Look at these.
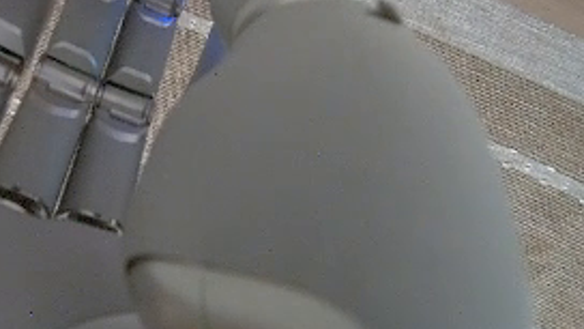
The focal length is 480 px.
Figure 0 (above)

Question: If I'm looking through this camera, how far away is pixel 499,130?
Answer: 42.1 centimeters

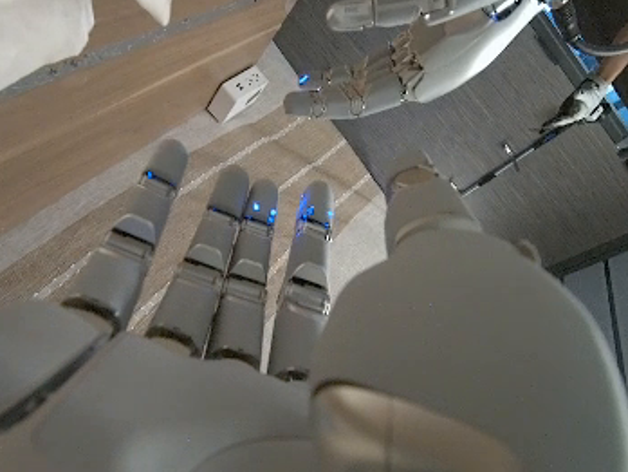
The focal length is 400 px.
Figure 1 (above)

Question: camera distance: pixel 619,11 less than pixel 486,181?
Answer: Yes

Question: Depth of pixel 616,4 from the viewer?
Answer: 161.6 centimeters

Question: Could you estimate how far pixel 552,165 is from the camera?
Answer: 204.7 centimeters

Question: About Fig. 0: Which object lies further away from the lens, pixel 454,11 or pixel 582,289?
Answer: Pixel 582,289

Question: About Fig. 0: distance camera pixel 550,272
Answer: 45.8 centimeters

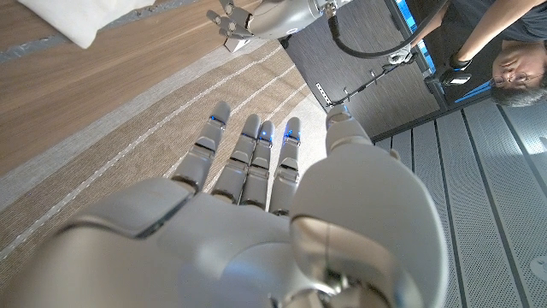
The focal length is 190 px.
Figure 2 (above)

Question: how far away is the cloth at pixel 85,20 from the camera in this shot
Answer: 25.7 centimeters

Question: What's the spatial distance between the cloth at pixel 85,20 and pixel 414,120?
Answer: 254.5 centimeters

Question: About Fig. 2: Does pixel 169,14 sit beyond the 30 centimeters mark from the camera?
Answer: Yes

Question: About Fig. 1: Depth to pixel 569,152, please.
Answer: 199.3 centimeters

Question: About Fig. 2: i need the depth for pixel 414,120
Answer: 207.9 centimeters

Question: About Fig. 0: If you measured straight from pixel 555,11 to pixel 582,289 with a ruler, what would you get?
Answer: 20.8 centimeters

